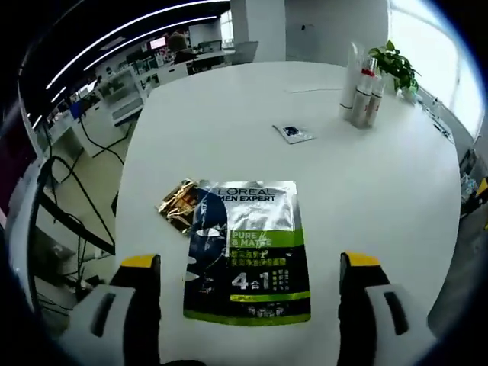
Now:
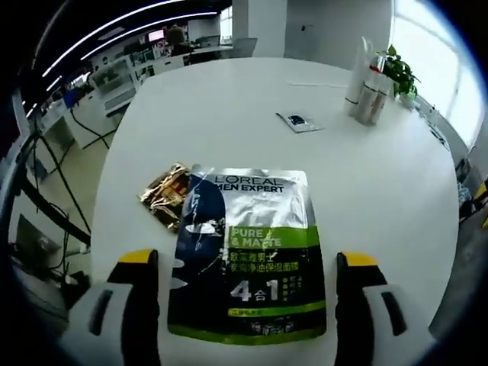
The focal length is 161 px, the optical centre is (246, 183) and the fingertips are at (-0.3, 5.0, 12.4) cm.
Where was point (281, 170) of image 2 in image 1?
[275, 181]
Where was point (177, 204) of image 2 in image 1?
[188, 213]
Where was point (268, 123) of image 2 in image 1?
[264, 136]
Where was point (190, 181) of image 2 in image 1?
[198, 193]
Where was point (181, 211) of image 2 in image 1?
[192, 219]
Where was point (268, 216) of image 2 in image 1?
[261, 222]
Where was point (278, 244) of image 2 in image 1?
[269, 244]
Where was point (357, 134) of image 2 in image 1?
[352, 138]
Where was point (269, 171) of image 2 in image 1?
[264, 182]
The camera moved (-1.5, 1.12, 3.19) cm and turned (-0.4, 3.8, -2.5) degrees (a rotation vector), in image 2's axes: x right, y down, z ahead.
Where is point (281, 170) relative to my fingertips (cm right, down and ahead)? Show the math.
Same point in image 1: (275, 181)
Lens distortion: small
Without the rotation = (275, 181) rotated by (0.4, -3.8, 2.5) degrees = (264, 181)
Parallax in x = 264 - 281 = -17 px
Pixels from centre = 264 - 246 = 18 px
Depth = (focal length · move right - pixels from centre · move ahead) / parallax = (161 · (-1.5) - 18 · 3.19) / (-17) = (-241.5 - 57.42) / (-17) = -298.92 / (-17) = 17.6 cm
Right of the camera = (x - centre x) · depth / focal length = (281 - 246) · 17.6 / 161 = 3.8 cm
Down from the camera = (y - centre y) · depth / focal length = (170 - 183) · 17.6 / 161 = -1.4 cm
From the fingertips = (right, down, depth) - fingertips = (3.8, -1.4, 17.6) - (-0.3, 5.0, 12.4) = (4.1, -6.4, 5.2) cm
Between the fingers? no
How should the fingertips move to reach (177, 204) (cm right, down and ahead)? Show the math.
Same point in image 1: (188, 213)
Lens distortion: small
Without the rotation = (188, 213) rotated by (0.4, -3.8, 2.5) degrees = (174, 210)
Parallax in y = 210 - 204 = 6 px, too small to triangulate
Estimated depth ≈ 14.1 cm
Right of the camera ≈ -6.5 cm
Down from the camera ≈ 2.0 cm
From the fingertips = (right, down, depth) - fingertips = (-6.5, 2.0, 14.1) - (-0.3, 5.0, 12.4) = (-6.2, -3.0, 1.7) cm
Between the fingers? no
